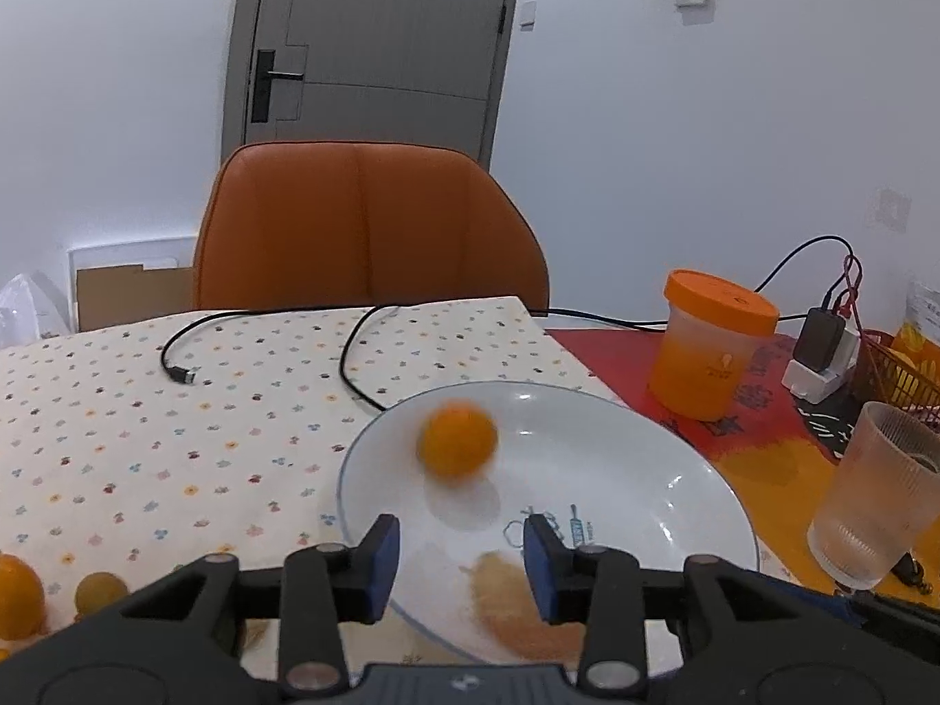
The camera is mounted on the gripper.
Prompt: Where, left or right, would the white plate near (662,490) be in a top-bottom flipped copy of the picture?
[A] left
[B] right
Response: [B] right

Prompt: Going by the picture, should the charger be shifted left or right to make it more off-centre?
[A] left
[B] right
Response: [B] right

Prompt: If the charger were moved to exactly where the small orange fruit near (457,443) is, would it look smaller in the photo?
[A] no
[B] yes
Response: [A] no

